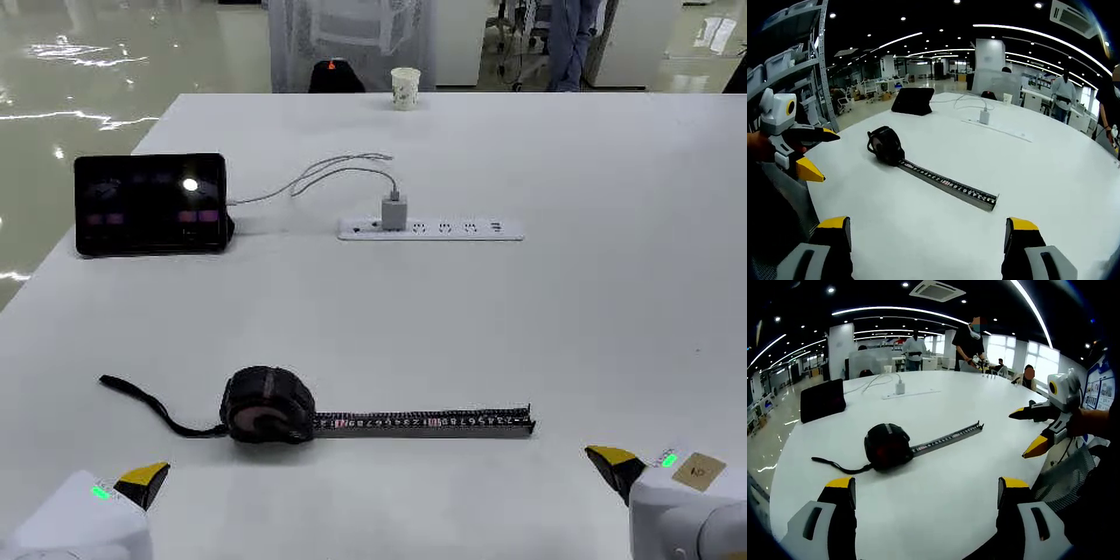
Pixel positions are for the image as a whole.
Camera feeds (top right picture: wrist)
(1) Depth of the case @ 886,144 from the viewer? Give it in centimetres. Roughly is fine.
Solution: 30 cm from the camera.
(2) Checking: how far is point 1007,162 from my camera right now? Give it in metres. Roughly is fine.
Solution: 0.31 m, roughly.
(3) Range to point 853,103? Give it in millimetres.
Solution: 4358 mm from the camera.
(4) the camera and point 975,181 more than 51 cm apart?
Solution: no
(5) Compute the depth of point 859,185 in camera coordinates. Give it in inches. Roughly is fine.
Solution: About 10 in.
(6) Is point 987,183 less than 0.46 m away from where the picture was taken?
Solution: yes
